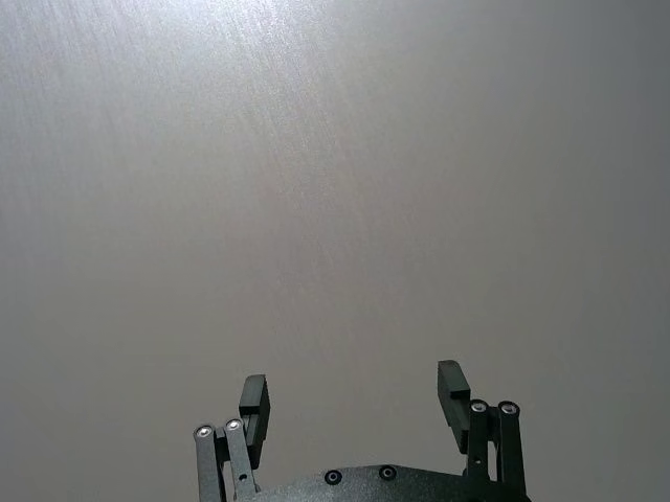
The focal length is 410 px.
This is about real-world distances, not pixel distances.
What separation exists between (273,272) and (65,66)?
0.808 feet

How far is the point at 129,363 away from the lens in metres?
0.310

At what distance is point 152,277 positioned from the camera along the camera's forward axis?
1.042ft

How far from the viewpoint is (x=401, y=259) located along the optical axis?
0.329 meters

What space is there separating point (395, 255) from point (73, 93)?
0.968 ft

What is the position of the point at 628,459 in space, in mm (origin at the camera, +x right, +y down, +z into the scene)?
(223, 156, 308)

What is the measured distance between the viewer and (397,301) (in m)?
0.323

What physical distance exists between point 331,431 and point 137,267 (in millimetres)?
195

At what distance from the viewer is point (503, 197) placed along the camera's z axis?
33.8 centimetres

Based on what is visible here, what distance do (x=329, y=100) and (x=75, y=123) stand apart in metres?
0.208

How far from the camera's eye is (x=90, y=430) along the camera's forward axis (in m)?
0.304

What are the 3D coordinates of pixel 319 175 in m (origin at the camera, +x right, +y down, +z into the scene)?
(-0.012, -0.063, 0.337)

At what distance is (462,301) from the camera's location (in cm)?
32.3

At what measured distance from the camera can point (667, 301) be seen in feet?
1.072

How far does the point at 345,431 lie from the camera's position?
0.309 meters

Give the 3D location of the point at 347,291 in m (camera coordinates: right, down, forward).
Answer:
(0.010, 0.030, 0.325)

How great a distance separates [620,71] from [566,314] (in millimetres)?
222

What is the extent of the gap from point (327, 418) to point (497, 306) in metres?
0.158
